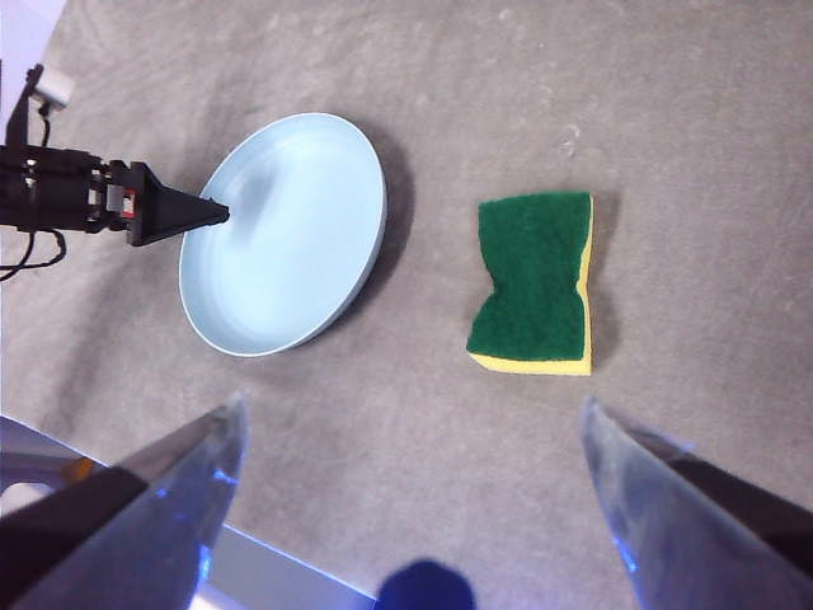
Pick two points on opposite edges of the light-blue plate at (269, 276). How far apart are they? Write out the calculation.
Actual span ≈ 19.8 cm
Edges: (237, 355), (332, 116)
Span in pixels = √((332 − 237)² + (355 − 116)²) = 257 px
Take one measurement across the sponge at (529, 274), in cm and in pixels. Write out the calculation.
Actual span ≈ 10.3 cm
Edges: (528, 372), (531, 194)
Span in pixels = √((531 − 528)² + (372 − 194)²) = 178 px
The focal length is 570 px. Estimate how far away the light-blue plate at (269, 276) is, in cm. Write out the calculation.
Depth = focal length × actual span ÷ span in pixels = 570 × 19.8 ÷ 257 = 43.9 cm
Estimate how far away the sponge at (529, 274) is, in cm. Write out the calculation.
Depth = focal length × actual span ÷ span in pixels = 570 × 10.3 ÷ 178 = 33.0 cm
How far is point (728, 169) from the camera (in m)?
0.319
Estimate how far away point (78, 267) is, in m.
0.609
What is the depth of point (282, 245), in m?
0.464
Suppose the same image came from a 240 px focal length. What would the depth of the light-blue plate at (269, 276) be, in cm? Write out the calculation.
Depth = focal length × actual span ÷ span in pixels = 240 × 19.8 ÷ 257 = 18.5 cm
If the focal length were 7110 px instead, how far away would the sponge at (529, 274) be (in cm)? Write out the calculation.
Depth = focal length × actual span ÷ span in pixels = 7110 × 10.3 ÷ 178 = 411.4 cm
